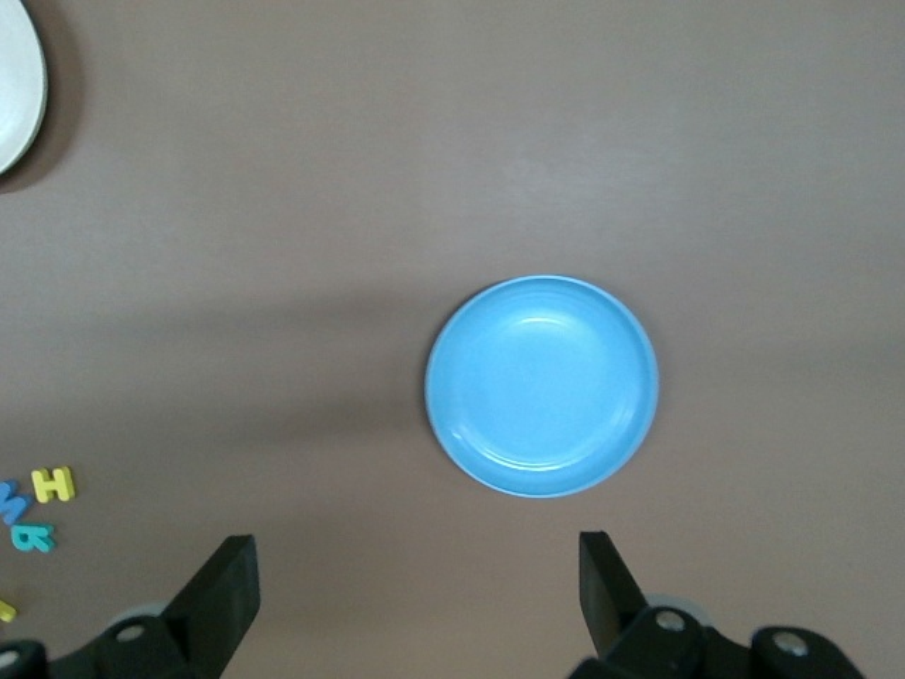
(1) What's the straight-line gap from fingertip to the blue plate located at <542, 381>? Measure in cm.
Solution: Approximately 34 centimetres.
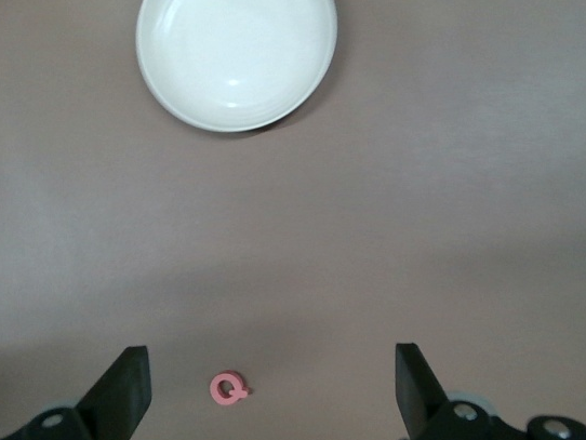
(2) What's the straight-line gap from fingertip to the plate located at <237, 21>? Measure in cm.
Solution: Approximately 37 centimetres.
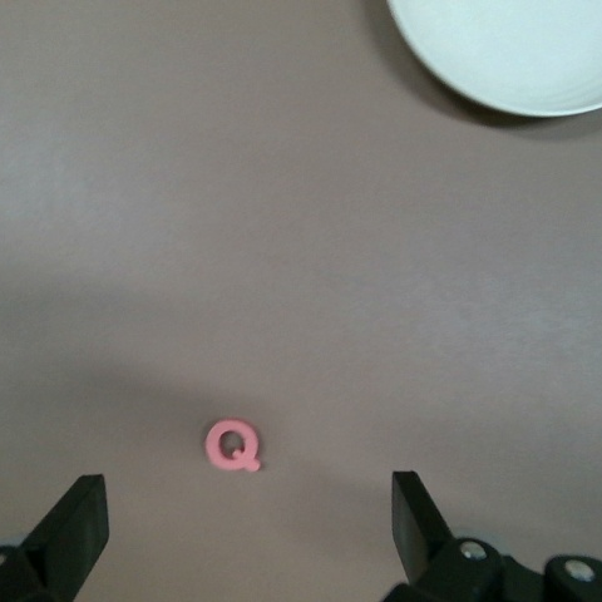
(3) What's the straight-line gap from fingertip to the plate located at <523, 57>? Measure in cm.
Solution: Approximately 31 centimetres.
